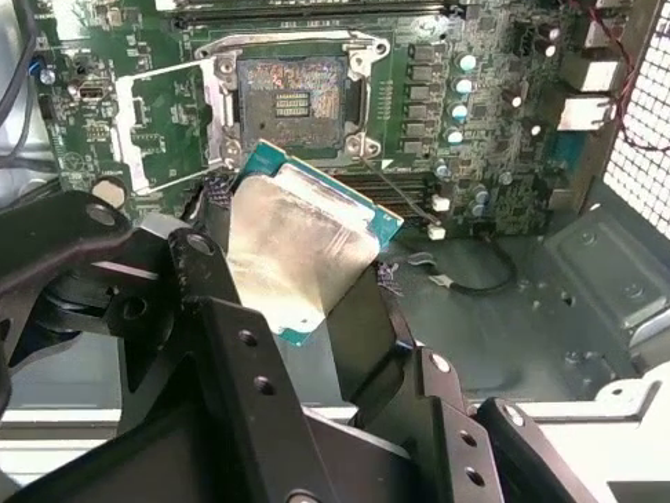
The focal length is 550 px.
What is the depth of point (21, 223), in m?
0.09
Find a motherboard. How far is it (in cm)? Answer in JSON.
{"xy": [444, 81], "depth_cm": 29.6}
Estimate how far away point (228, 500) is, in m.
0.07
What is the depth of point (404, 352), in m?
0.12
